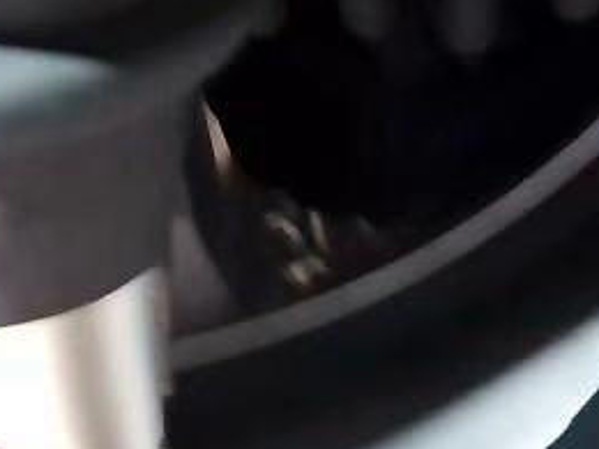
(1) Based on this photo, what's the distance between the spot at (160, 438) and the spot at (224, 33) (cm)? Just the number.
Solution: 5.1
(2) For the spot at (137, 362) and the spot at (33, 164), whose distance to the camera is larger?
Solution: spot at (137, 362)
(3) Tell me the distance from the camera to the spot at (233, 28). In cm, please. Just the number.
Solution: 6.2
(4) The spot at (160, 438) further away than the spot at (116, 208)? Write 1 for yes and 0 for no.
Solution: 1
